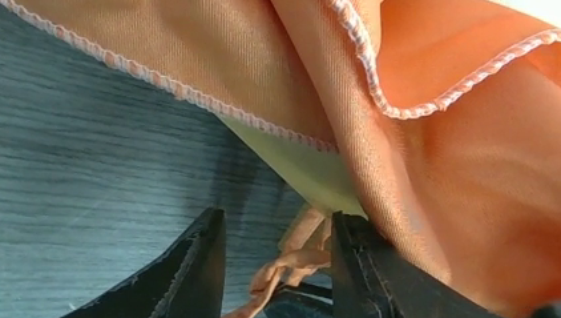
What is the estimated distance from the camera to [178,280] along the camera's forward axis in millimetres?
96

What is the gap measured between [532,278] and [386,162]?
0.137 feet

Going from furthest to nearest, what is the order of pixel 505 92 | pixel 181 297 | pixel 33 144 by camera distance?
1. pixel 33 144
2. pixel 505 92
3. pixel 181 297

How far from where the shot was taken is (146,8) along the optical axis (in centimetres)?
10.1

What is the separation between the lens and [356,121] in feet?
0.340

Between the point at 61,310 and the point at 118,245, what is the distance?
0.028m

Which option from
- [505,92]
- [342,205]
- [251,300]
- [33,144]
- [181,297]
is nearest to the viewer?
[181,297]

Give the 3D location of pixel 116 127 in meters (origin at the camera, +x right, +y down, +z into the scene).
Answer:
(-0.054, -0.011, 0.192)

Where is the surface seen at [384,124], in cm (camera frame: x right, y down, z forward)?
(2.0, -0.7, 11.1)

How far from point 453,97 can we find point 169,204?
0.129 meters

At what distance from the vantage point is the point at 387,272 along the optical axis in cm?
9.9

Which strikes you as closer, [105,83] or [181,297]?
[181,297]

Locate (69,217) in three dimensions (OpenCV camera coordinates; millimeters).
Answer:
(-68, 19, 189)

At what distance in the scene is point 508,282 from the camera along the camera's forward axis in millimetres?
122

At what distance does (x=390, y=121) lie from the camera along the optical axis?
0.114m

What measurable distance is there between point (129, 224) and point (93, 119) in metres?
0.040

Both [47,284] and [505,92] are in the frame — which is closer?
[505,92]

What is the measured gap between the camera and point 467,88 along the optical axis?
10.8cm

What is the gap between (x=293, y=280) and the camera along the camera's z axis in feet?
0.695

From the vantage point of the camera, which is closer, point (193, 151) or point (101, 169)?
point (101, 169)

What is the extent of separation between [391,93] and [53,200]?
0.123m

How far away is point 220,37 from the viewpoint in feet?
0.338

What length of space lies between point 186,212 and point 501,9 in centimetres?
13.8
